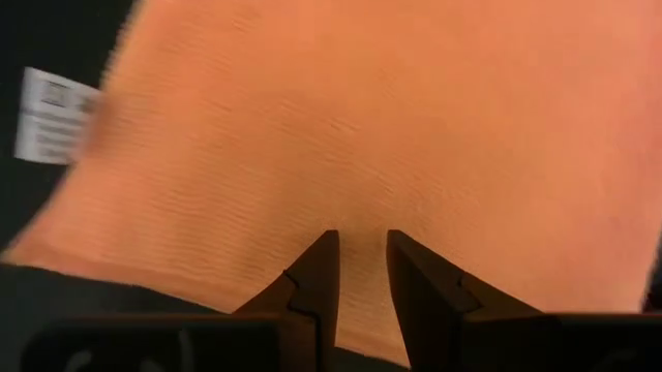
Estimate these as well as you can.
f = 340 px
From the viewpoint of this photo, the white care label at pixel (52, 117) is ten centimetres away.
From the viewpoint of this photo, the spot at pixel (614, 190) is thirteen centimetres away.
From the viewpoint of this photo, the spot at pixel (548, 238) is thirteen centimetres away.
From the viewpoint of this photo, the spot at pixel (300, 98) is eleven centimetres away.
